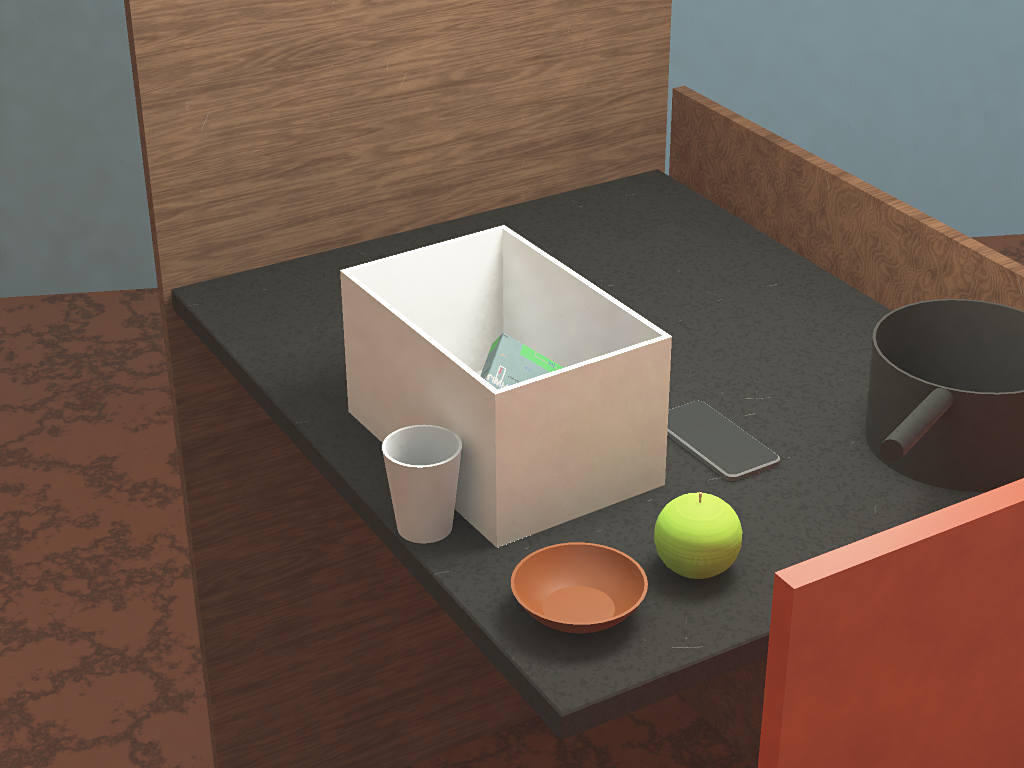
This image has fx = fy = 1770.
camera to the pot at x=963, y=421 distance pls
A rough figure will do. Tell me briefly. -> About 1.7 m.
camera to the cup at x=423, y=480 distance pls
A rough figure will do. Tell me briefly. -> About 1.7 m.
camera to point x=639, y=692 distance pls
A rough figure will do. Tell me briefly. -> About 1.5 m.
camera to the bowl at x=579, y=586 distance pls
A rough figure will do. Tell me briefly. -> About 1.6 m.
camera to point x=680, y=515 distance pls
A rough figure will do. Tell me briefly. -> About 1.6 m.
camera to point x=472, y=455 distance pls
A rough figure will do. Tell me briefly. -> About 1.7 m.
